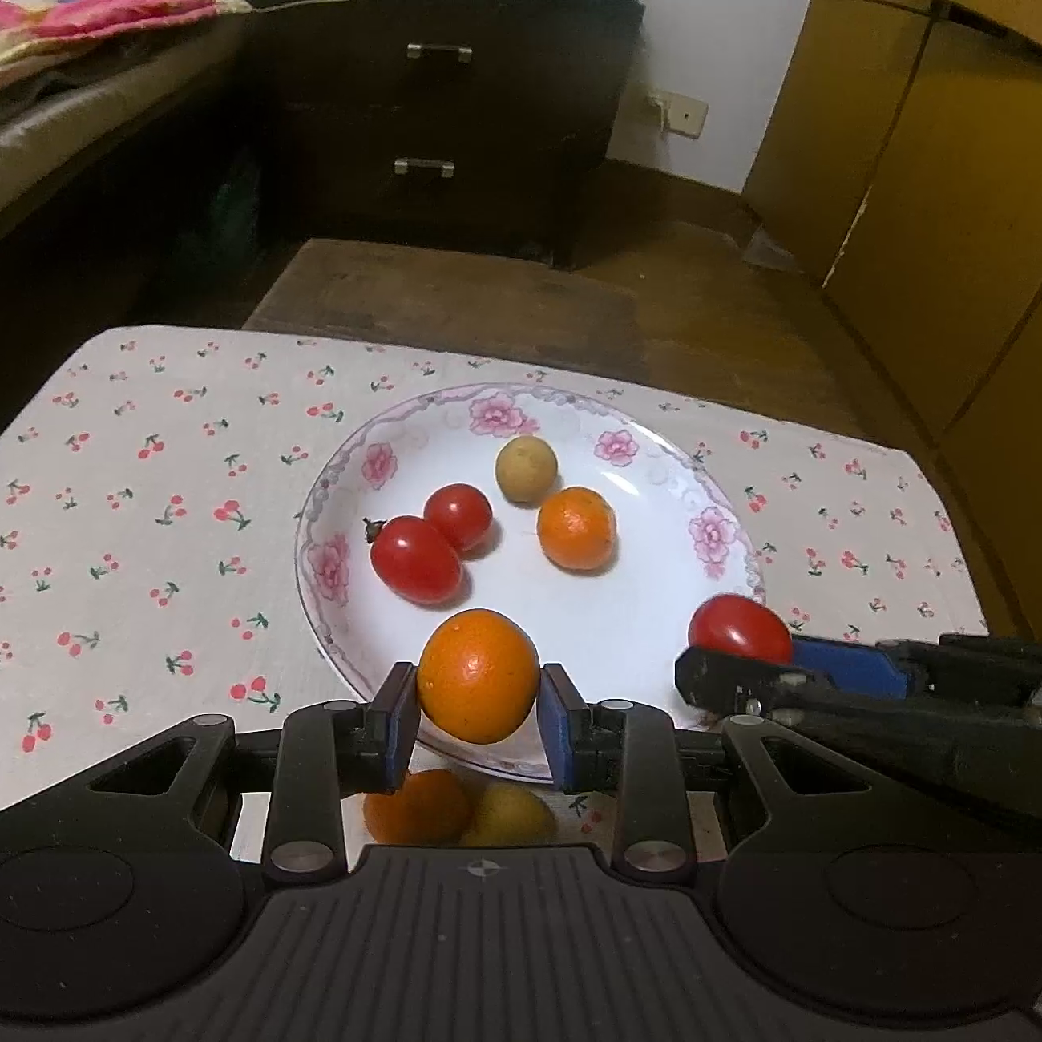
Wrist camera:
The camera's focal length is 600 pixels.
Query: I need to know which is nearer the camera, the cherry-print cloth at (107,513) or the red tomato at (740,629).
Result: red tomato
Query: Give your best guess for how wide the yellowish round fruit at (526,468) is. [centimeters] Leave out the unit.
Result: 3
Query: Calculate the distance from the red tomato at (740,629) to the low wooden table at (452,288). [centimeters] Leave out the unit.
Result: 34
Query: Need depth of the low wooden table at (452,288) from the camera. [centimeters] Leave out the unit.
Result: 42
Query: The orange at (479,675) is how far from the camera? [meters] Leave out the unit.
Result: 0.14
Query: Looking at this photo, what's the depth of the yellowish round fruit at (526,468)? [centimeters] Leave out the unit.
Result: 26
